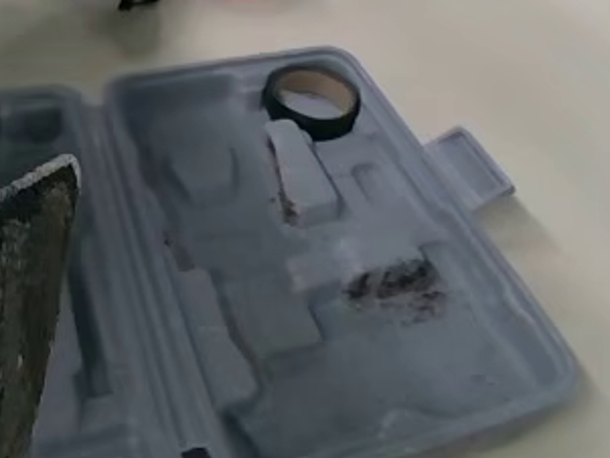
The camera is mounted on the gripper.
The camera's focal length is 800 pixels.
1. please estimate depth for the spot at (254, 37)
Around 40.8 centimetres.
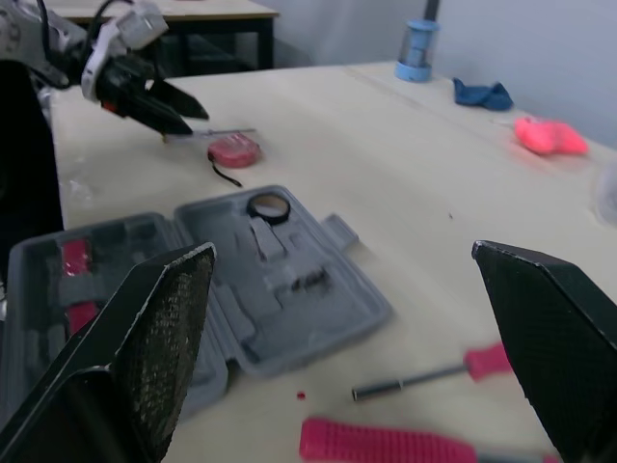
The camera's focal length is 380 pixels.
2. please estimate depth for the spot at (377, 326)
Around 28.0 centimetres.
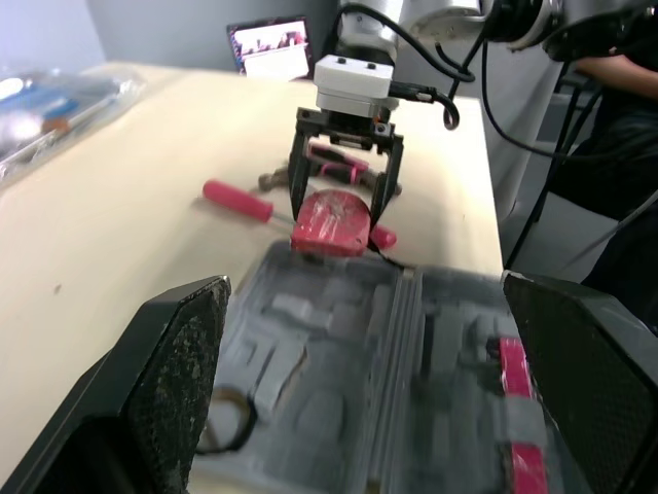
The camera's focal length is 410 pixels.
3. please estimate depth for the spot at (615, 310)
Around 7.1 centimetres.
